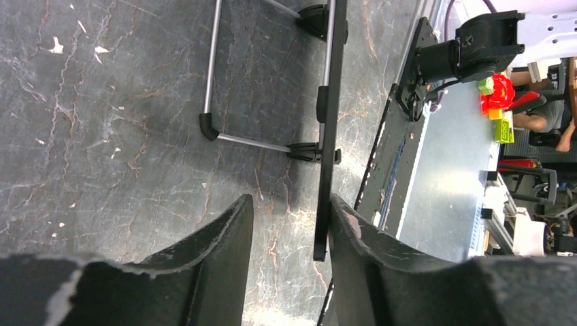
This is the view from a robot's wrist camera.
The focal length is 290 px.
Of pixel (531,133) and pixel (121,191), the shallower in depth is pixel (121,191).
In the depth comparison of pixel (15,87) and pixel (120,134), the closer one is pixel (15,87).
distance from pixel (390,298) to pixel (120,134) is roughly 23 cm
Of the pair pixel (15,140) and pixel (390,298), the one farther out is pixel (15,140).
The actual distance between pixel (121,191) and pixel (15,140) is close to 7 cm.
Pixel (209,164) is at a depth of 27 cm.
From pixel (531,133) to pixel (15,87) it is 485 cm.
